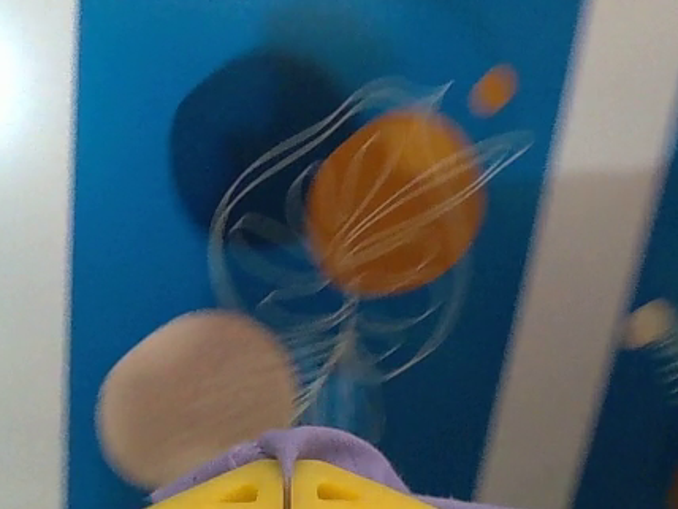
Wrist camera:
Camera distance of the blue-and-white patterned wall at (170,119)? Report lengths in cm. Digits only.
45.7
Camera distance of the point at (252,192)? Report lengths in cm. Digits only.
49.4
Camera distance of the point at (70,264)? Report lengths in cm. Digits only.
45.8
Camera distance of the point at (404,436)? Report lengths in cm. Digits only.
61.6
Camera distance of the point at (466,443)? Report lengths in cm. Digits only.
64.5
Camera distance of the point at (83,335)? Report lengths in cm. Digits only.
47.7
